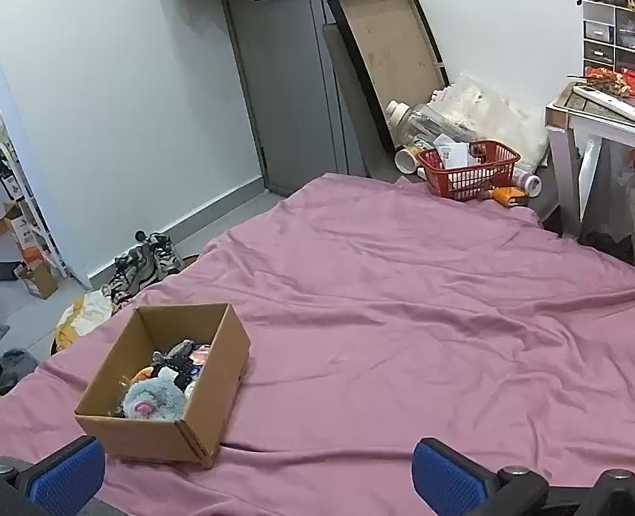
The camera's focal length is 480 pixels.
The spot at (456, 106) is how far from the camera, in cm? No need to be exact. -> 117 cm
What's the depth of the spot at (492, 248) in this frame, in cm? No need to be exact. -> 78 cm
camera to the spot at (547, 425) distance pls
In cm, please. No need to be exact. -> 48 cm
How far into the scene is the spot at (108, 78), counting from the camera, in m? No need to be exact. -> 1.50 m
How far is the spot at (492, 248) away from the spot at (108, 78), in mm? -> 1398 mm
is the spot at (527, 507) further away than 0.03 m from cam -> Yes
